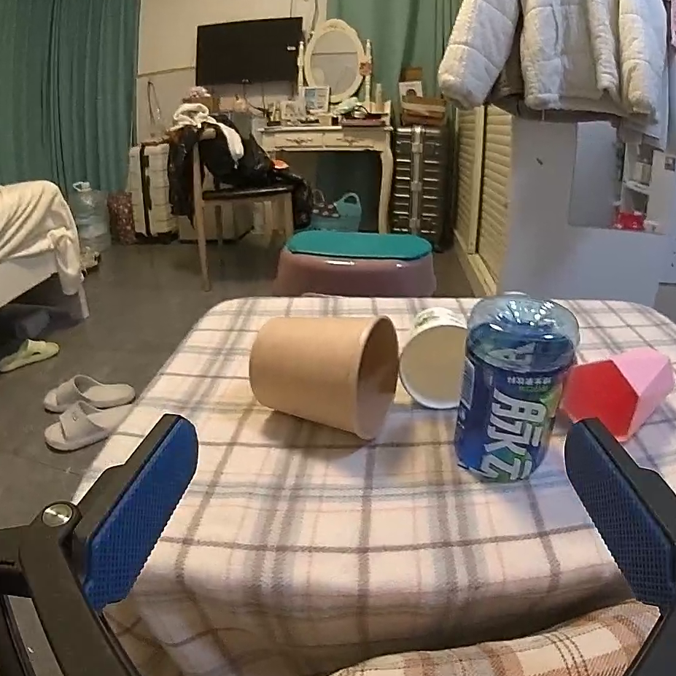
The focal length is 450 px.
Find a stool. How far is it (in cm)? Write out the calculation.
Pixel: (356, 263)
Edge pixels: (279, 262), (433, 264)
Size in pixels = √((433 - 279)² + (264 - 262)²) = 154 px
Physical size ≈ 31.7 cm
Depth = focal length · physical size / size in pixels = 450 · 31.7 / 154 = 92.6 cm
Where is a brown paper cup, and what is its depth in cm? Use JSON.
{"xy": [324, 376], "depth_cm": 28.5}
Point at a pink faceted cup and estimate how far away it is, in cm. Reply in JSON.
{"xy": [615, 390], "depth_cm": 28.2}
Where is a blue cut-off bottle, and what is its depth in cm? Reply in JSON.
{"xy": [513, 390], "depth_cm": 24.6}
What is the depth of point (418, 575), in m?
0.20
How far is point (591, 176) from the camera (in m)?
1.39
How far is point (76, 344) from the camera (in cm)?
140.2
